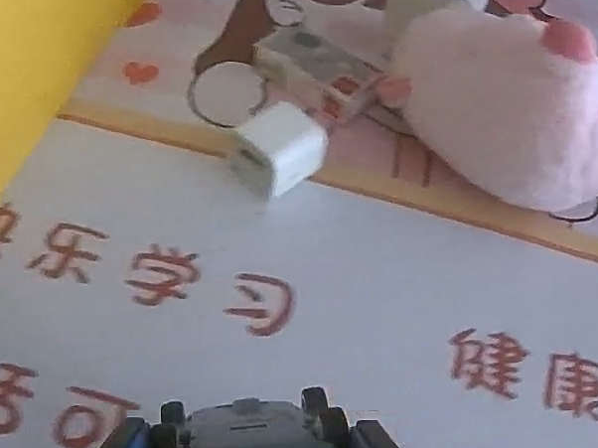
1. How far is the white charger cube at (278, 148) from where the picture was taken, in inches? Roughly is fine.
About 11 in
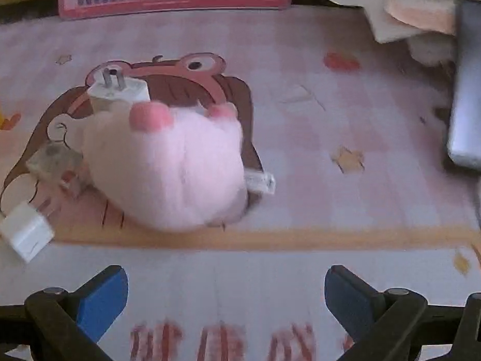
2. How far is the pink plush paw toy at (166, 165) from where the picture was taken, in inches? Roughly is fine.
About 7 in
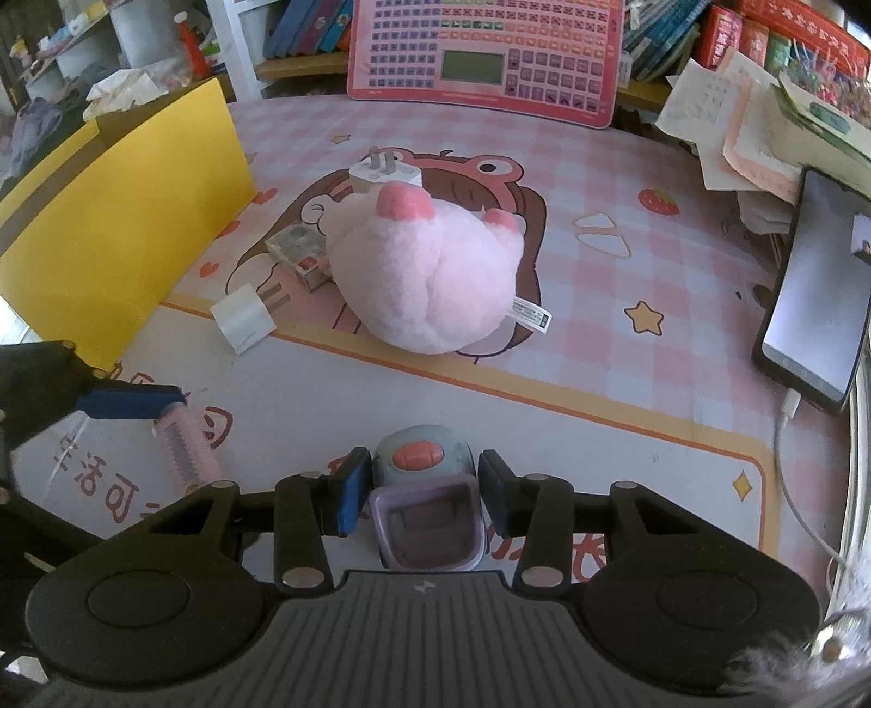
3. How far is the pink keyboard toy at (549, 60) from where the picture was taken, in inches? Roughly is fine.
About 13 in
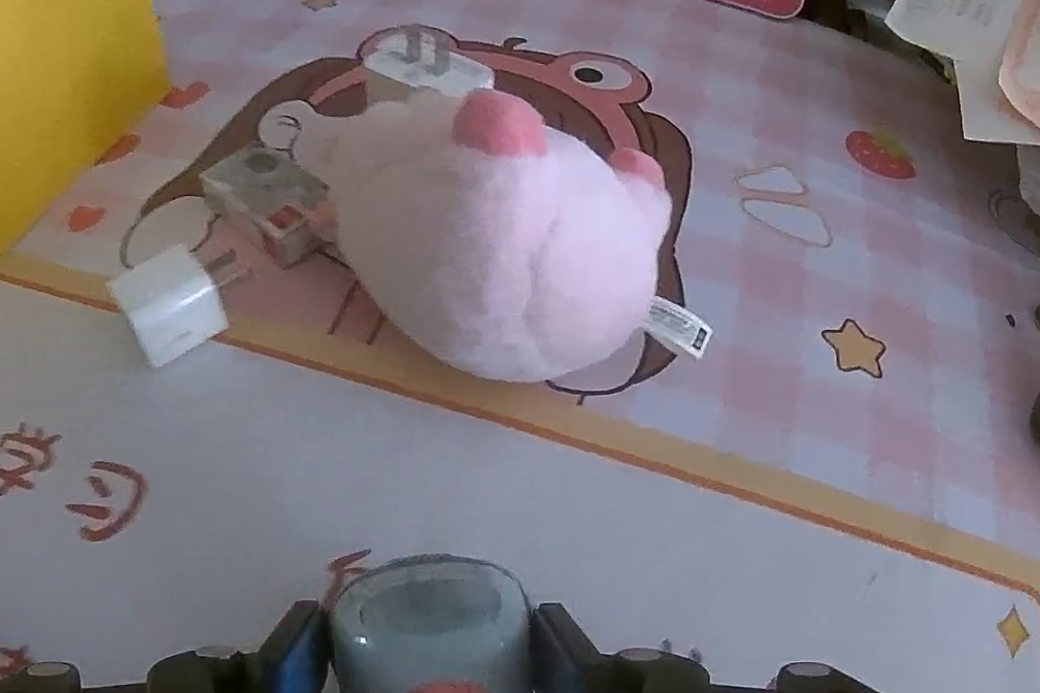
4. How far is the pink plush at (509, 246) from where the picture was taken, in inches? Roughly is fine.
About 7 in
